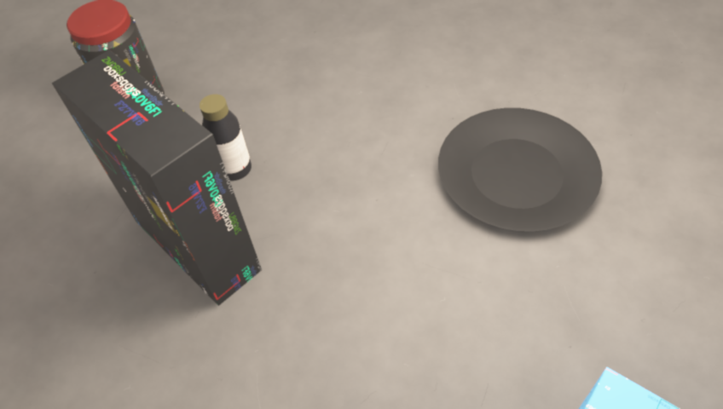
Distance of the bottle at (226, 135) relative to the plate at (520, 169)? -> 35.3 cm
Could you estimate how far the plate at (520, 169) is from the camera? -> 75.7 cm
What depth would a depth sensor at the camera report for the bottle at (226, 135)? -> 71.5 cm
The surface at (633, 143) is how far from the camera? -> 77.6 cm
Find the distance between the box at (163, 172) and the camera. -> 50.1 cm
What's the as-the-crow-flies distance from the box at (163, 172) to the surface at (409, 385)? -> 31.0 cm
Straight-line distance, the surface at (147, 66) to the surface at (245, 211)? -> 24.3 cm
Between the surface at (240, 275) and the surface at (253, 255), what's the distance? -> 2.7 cm
